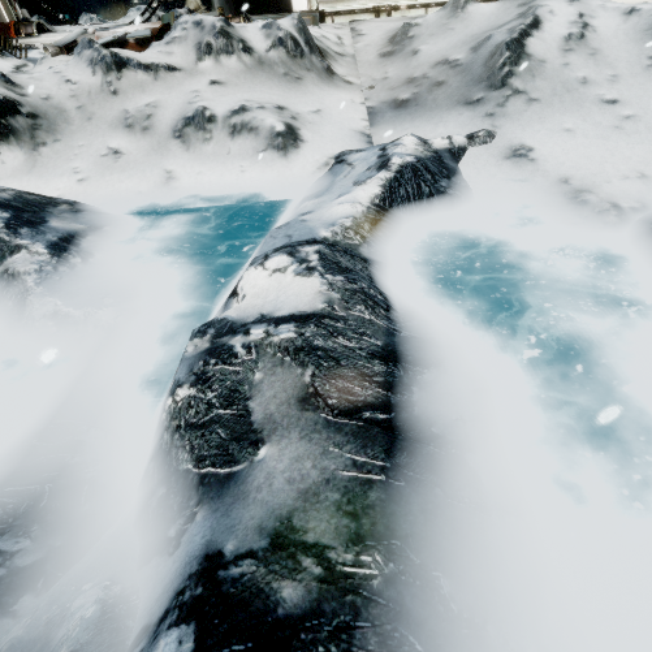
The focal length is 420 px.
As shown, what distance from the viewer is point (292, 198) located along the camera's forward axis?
3.71 meters

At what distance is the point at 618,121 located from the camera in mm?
3577

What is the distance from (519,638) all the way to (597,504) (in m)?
0.62

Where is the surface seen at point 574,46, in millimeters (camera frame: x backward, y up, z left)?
(-4271, 3182, -2826)

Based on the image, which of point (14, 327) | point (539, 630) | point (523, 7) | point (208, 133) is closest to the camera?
point (539, 630)

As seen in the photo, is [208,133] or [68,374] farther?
[208,133]

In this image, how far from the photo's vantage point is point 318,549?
128 centimetres

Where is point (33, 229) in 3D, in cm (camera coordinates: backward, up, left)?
(-318, 72, 211)

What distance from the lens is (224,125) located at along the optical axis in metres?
4.16

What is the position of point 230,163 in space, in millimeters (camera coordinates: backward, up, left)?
(-4026, 1592, 906)

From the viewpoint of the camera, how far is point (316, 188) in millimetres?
3655

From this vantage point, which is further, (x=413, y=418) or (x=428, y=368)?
(x=428, y=368)

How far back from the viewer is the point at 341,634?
3.72 ft

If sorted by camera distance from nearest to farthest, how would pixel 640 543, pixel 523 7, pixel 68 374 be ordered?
pixel 640 543, pixel 68 374, pixel 523 7

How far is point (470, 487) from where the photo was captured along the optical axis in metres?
1.55

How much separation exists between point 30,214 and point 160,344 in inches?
73.9

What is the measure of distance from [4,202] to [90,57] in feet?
8.23

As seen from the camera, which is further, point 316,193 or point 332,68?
point 332,68

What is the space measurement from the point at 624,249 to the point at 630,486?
5.43 feet

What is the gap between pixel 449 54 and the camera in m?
4.85

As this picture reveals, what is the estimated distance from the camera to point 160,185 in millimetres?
3983

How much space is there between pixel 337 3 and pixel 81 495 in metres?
8.59

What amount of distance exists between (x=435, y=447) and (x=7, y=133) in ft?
16.5
